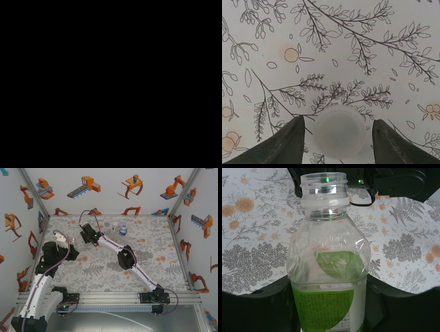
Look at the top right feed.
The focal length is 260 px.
For my lab report, what is the width of the small white round plastic cap at (x=340, y=132)? I'd put it at 3.4 centimeters.
